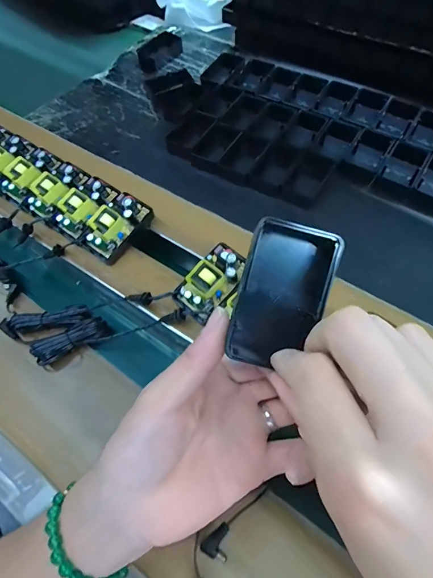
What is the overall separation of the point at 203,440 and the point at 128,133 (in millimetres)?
468

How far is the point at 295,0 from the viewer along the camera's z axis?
0.537m

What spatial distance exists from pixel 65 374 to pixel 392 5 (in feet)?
2.299

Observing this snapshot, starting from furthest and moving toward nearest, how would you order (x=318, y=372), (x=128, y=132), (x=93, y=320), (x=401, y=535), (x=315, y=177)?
1. (x=128, y=132)
2. (x=315, y=177)
3. (x=93, y=320)
4. (x=318, y=372)
5. (x=401, y=535)

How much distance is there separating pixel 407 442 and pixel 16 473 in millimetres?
322

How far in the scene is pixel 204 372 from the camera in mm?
188

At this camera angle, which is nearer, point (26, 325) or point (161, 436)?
point (161, 436)

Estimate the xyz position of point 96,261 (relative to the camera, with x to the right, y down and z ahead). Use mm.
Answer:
(-120, -28, 357)

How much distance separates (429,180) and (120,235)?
15.10 inches

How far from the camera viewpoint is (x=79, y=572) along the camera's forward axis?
205 millimetres

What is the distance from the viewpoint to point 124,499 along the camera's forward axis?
0.186m

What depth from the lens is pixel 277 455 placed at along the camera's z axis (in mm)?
211

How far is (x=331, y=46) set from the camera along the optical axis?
57.5 cm

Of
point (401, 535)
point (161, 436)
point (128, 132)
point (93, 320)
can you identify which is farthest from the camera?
point (128, 132)

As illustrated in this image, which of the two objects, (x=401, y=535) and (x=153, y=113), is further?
(x=153, y=113)

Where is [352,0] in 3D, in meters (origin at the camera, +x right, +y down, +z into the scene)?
(0.191, -0.405, 0.502)

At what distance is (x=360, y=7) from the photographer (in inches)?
19.86

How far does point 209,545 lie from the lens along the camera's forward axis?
26.8 centimetres

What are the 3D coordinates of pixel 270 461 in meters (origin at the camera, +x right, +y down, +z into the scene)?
(0.032, 0.101, 0.210)

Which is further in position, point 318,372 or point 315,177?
point 315,177

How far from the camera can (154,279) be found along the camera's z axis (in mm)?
343

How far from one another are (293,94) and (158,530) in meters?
0.552

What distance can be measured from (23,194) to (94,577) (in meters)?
0.354
